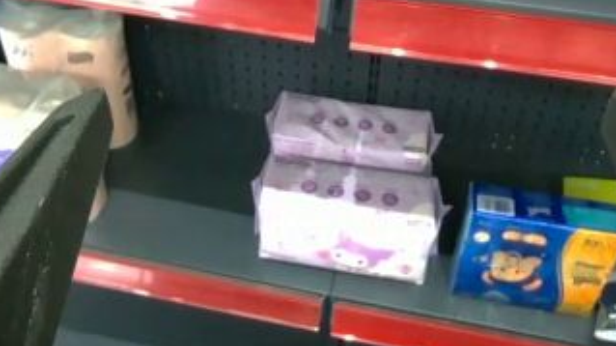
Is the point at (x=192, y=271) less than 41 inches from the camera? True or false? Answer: true
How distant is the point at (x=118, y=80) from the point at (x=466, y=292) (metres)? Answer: 0.472 metres
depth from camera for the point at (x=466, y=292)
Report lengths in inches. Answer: 27.8 inches
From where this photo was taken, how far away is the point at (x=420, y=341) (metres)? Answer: 0.691 metres
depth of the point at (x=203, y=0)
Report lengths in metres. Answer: 0.445 metres
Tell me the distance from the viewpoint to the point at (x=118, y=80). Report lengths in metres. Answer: 0.763 metres
